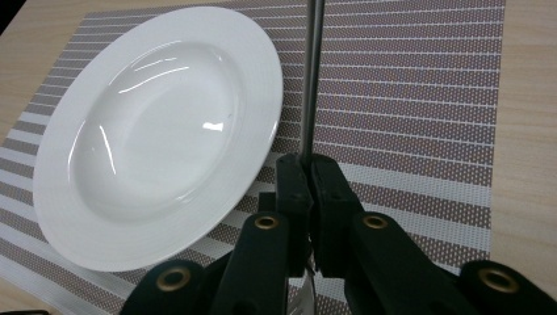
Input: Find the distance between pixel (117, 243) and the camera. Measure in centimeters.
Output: 17.6 centimeters
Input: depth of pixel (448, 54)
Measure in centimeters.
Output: 18.8 centimeters
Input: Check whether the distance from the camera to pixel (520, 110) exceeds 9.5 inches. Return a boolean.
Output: false
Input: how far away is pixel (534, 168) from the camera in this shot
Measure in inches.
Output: 5.8 inches
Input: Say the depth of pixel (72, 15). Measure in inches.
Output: 15.1 inches
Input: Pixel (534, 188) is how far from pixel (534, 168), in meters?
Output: 0.011 meters
